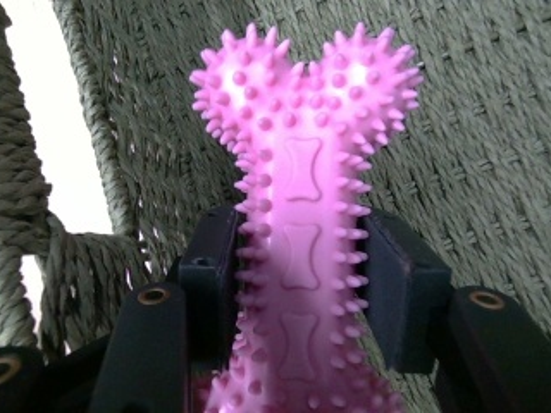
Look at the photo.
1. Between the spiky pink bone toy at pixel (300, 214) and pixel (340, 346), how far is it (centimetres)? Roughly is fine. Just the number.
3
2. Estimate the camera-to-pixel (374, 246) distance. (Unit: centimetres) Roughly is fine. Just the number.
8
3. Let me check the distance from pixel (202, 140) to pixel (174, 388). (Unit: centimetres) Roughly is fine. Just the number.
15
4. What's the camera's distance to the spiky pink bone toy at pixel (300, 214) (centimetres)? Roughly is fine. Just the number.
7
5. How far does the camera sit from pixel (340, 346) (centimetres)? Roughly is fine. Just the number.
7
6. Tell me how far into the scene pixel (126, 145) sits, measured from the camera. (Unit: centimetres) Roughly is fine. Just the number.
13
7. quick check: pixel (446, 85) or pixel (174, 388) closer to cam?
pixel (174, 388)
